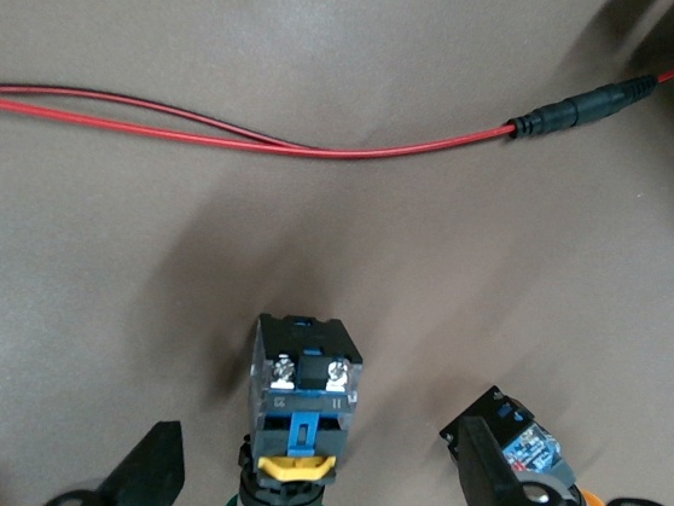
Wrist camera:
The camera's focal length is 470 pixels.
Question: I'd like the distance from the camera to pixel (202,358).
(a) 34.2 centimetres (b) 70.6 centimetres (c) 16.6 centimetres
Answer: c

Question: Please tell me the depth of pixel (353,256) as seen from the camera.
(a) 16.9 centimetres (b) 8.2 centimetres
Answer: a

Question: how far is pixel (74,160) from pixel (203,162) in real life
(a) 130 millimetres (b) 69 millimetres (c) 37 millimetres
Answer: c

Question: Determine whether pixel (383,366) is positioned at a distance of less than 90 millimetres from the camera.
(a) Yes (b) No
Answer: b

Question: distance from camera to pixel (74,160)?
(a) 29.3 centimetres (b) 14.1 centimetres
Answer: b

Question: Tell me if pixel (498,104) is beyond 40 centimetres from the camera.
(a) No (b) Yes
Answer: a

